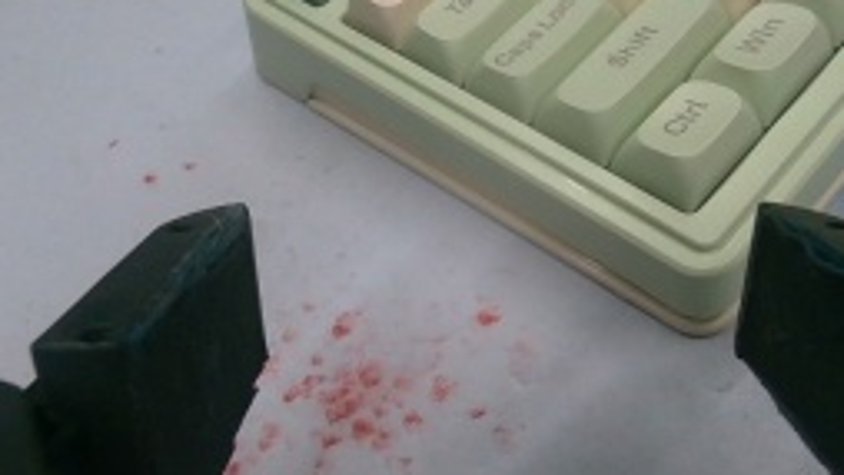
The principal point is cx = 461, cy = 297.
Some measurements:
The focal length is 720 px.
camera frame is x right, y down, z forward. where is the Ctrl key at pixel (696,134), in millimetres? (40, -28, 124)
